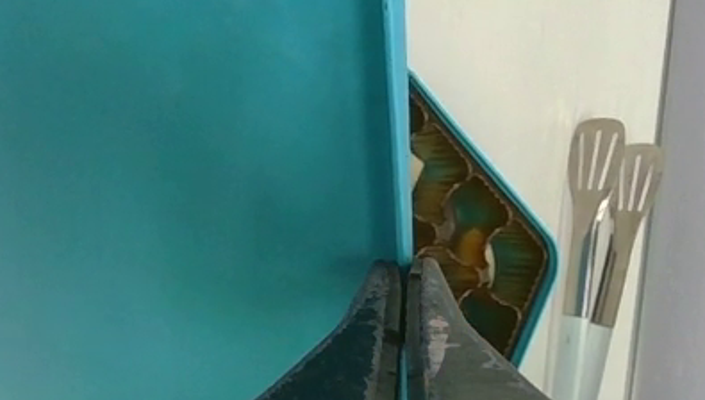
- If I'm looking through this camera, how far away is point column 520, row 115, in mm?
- Approximately 528 mm.
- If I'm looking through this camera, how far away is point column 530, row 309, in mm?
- Approximately 448 mm.
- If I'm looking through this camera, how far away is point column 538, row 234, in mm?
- Approximately 452 mm.
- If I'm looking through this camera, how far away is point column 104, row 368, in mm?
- Approximately 179 mm.
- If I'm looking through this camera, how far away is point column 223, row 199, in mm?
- Approximately 151 mm.
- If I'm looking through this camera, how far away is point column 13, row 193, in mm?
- Approximately 164 mm.
